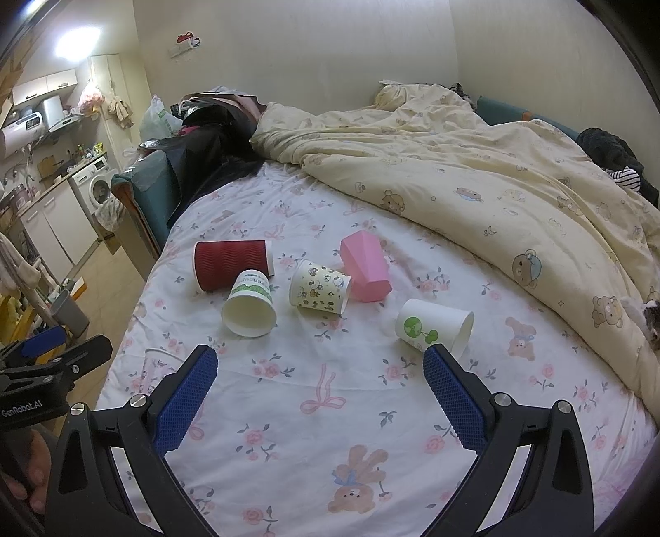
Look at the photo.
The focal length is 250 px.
nearer the camera? point (394, 460) or point (274, 78) Answer: Point (394, 460).
So how far away from us is point (220, 295) in this picture? Answer: 406 mm.
Does point (524, 182) appear closer to the camera than point (123, 369) in this picture? Answer: No.
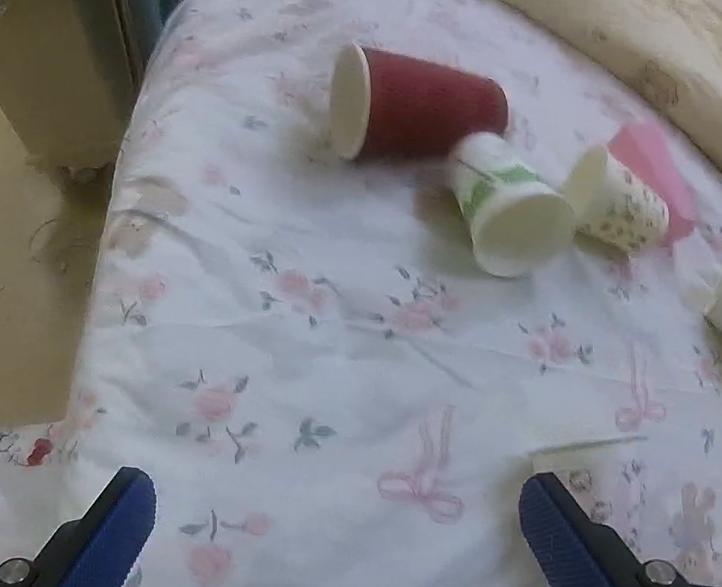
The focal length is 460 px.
nearer the camera? point (375, 470) or point (706, 421) Answer: Point (375, 470).
So how far away from us is point (134, 271) in this picture? Answer: 252 mm.
Does point (641, 49) appear closer to the camera than point (465, 538) in this picture? Answer: No.
